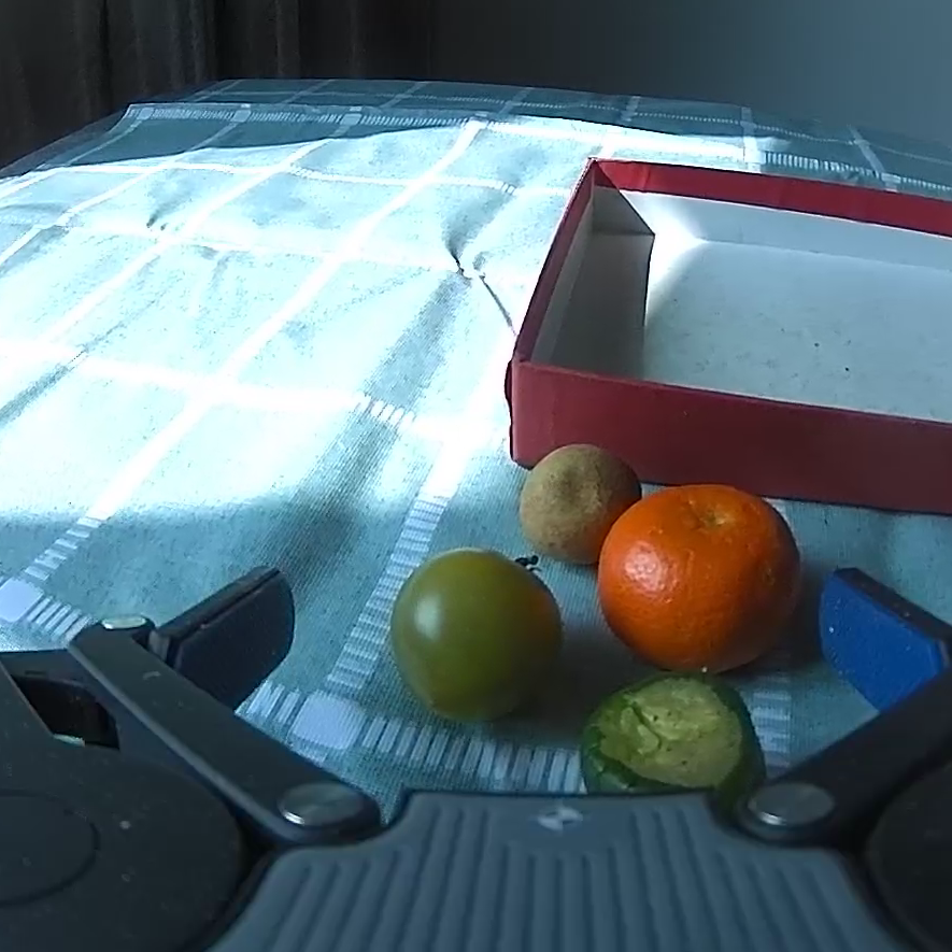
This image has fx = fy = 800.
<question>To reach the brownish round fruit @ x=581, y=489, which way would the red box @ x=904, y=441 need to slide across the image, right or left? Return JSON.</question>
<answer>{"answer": "left"}</answer>
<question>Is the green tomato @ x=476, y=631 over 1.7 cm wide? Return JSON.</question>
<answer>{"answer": true}</answer>
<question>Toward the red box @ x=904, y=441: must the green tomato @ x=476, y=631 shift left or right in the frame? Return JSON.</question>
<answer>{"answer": "right"}</answer>
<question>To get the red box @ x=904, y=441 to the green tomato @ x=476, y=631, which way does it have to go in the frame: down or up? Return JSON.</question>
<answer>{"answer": "down"}</answer>
